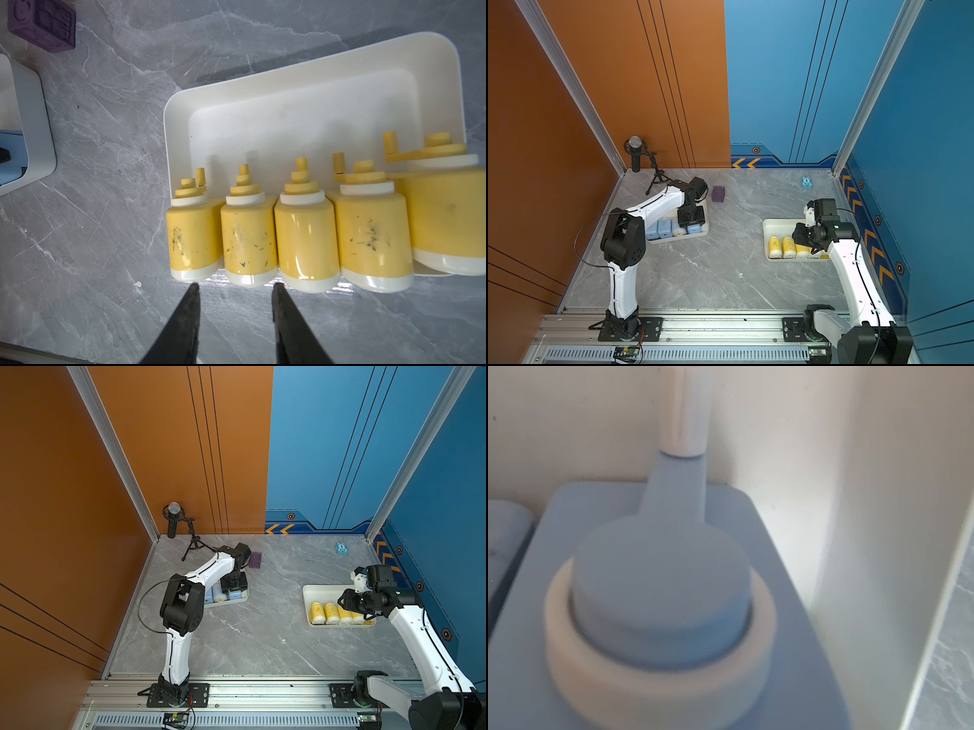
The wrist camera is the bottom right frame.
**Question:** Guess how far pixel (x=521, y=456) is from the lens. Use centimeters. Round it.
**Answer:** Approximately 11cm.

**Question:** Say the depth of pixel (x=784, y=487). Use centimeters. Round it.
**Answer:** 13cm, roughly.

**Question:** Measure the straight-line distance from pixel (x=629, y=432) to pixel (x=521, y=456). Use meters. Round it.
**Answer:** approx 0.03m

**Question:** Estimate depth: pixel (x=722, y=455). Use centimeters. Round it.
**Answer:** Close to 12cm.

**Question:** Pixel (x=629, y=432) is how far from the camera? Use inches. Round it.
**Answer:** The depth is 4in.

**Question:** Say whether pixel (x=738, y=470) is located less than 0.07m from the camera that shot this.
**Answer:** Nope

